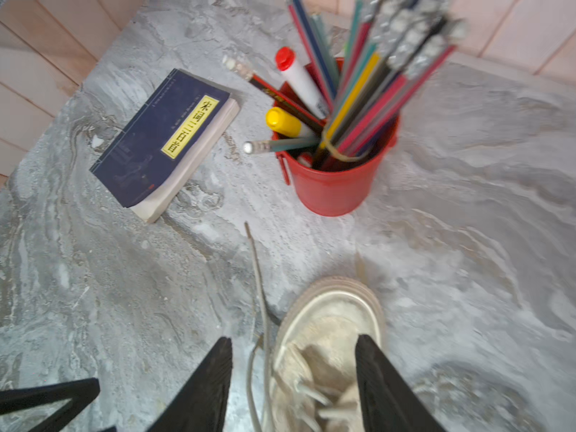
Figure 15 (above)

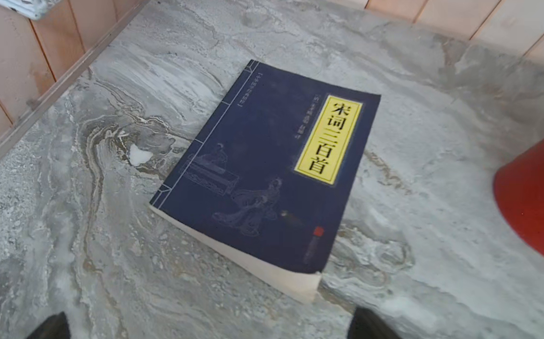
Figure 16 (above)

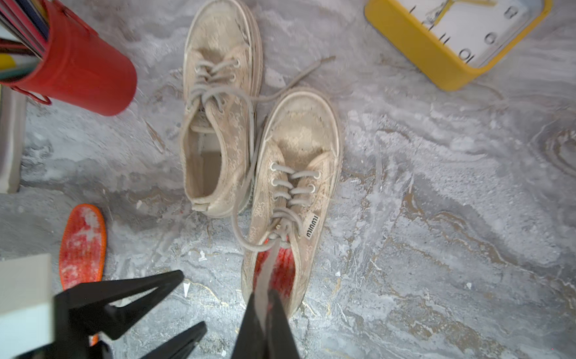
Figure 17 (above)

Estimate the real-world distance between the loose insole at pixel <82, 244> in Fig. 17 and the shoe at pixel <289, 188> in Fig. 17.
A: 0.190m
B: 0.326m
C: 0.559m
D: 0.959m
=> B: 0.326m
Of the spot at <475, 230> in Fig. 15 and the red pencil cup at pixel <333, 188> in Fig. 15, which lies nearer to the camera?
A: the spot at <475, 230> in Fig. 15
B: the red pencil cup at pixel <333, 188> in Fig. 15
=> B: the red pencil cup at pixel <333, 188> in Fig. 15
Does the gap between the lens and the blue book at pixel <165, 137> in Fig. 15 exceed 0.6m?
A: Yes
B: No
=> B: No
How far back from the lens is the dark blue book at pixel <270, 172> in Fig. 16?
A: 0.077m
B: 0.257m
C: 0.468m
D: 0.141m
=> B: 0.257m
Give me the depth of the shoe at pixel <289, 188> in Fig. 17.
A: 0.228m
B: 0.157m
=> A: 0.228m
